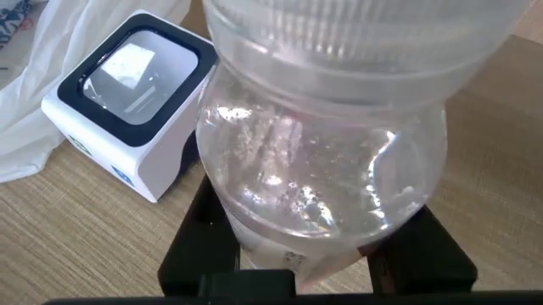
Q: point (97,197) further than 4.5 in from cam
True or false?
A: true
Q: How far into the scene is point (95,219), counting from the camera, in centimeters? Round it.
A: 20 cm
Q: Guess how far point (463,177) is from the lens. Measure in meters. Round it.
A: 0.23 m
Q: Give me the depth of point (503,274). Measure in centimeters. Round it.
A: 19 cm
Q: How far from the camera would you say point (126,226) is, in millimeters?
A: 200 mm
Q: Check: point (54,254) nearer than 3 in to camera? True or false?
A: false
